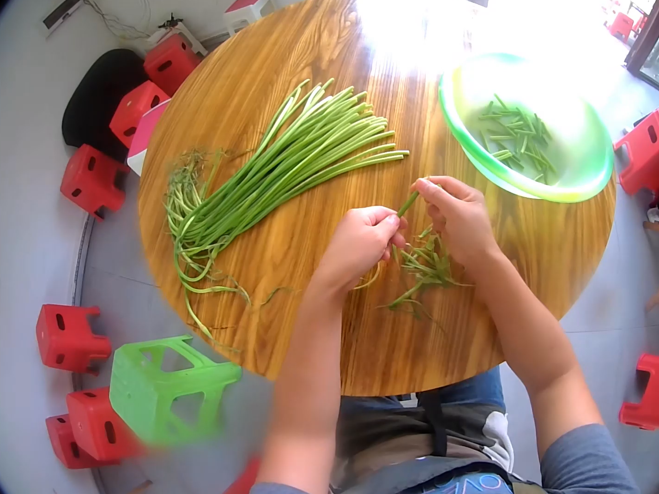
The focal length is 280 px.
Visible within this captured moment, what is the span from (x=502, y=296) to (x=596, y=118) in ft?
1.173

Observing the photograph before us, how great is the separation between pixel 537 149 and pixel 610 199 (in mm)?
179

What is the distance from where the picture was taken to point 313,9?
0.622m

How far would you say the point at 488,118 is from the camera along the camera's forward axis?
15.70 inches

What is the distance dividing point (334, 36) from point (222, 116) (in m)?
0.329

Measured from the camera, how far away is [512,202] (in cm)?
35.6

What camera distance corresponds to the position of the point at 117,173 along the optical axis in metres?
1.367

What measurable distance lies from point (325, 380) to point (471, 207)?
24.7 cm

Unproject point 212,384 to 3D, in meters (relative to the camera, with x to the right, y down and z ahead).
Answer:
(-0.439, 0.492, 0.885)

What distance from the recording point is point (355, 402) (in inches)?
19.61

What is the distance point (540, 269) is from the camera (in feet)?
1.060

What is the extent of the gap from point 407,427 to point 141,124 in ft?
4.804

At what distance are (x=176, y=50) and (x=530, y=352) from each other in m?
2.167

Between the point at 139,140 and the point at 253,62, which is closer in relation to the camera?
the point at 253,62

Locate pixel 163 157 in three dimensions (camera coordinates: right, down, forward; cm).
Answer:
(-38.2, -19.9, 54.1)

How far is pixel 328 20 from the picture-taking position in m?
0.584

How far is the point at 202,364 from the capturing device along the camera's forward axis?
88.0cm

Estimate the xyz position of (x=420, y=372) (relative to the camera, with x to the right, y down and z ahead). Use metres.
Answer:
(0.113, 0.162, 0.323)

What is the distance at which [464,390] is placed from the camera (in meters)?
0.448
